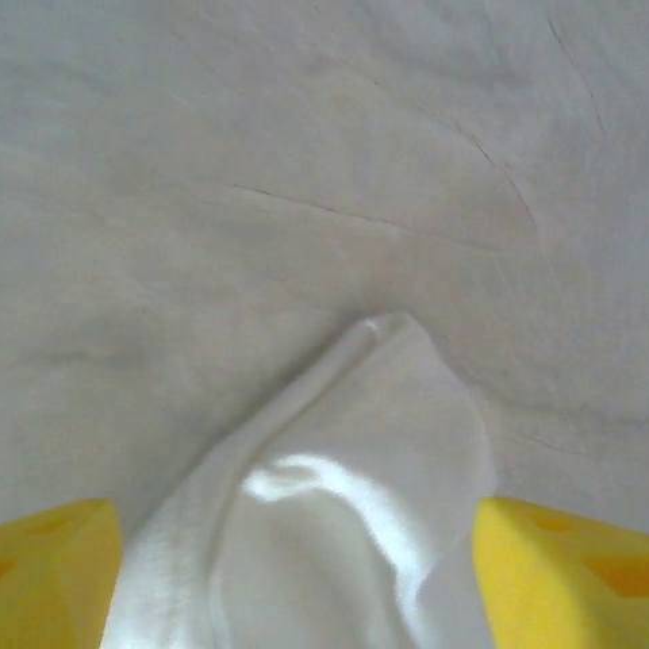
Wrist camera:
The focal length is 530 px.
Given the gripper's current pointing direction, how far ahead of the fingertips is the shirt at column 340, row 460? 0.066 m
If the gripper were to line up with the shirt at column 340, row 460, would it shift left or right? right
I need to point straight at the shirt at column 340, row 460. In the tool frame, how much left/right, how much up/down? right: 0.015 m and down: 0.041 m
